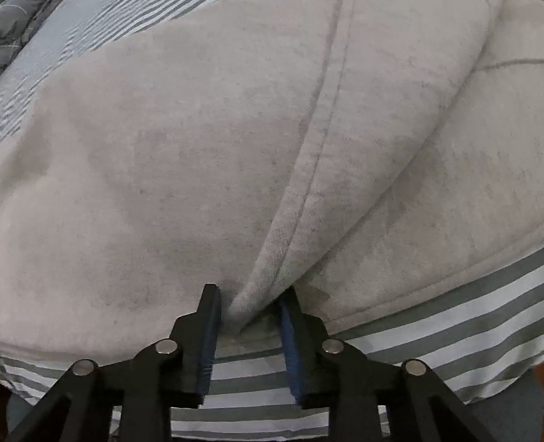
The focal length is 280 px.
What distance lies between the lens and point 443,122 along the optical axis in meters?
0.102

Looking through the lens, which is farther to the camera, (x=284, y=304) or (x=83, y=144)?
(x=83, y=144)

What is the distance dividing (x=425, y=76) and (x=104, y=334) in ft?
0.659

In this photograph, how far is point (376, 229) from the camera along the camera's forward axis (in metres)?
0.106

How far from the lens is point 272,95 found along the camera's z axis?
0.403 feet

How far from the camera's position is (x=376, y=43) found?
112mm

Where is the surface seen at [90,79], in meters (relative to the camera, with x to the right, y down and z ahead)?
(-0.132, -0.107, 0.157)

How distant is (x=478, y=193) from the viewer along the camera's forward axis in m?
0.093

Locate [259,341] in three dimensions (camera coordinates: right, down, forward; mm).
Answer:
(-5, 52, 113)

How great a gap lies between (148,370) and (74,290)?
100mm

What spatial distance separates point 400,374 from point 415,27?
157mm

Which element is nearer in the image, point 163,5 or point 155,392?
point 155,392

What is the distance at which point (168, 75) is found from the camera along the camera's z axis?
14.0 cm

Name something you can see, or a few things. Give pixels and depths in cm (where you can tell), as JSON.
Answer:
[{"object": "crumpled grey quilt", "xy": [0, 37]}, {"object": "pants", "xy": [250, 300], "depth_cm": 10.8}]

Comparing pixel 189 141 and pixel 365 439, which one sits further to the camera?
pixel 189 141

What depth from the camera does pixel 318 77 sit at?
11.7 centimetres

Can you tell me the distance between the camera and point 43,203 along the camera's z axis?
14.4cm

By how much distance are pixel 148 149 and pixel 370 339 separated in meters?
0.140
